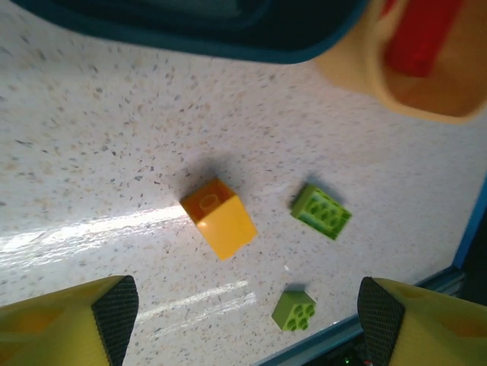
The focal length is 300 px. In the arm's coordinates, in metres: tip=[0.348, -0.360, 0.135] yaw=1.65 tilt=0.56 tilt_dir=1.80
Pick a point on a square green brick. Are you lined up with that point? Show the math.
Square green brick: at (315, 207)
Where the gripper would land: (151, 176)
Error right in the picture ≈ 0.132 m
Error up in the picture ≈ -0.052 m
Picture right, in the arm's axes = (cos(yaw), sin(yaw)) = (cos(1.65), sin(1.65)) = (-0.079, 0.997)
Picture up, in the arm's axes = (-sin(yaw), cos(yaw)) = (-0.997, -0.079)
Move = error right × picture right + error up × picture up = 0.132 × (-0.079, 0.997) + (-0.052) × (-0.997, -0.079) = (0.041, 0.136) m
New position = tip + move = (0.348, -0.360) + (0.041, 0.136) = (0.389, -0.224) m
Length of the move = √(0.041² + 0.136²) = 0.142 m
Lined up (within 0.02 m)? 0.142 ≥ 0.02, so no
